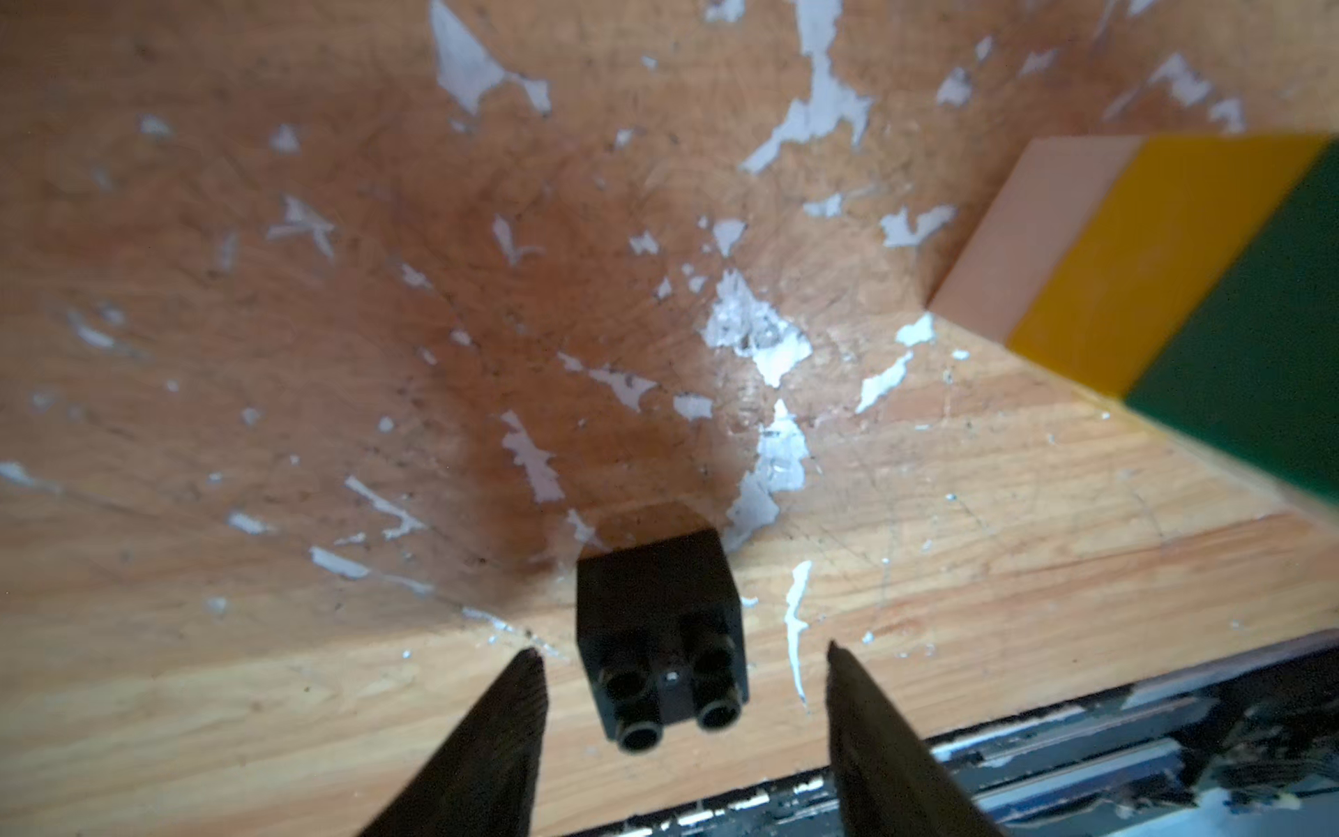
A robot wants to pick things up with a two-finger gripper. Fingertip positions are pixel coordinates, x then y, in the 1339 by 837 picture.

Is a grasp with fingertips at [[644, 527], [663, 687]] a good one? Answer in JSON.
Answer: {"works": true}

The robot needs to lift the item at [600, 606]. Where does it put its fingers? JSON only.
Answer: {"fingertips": [[538, 647], [774, 582]]}

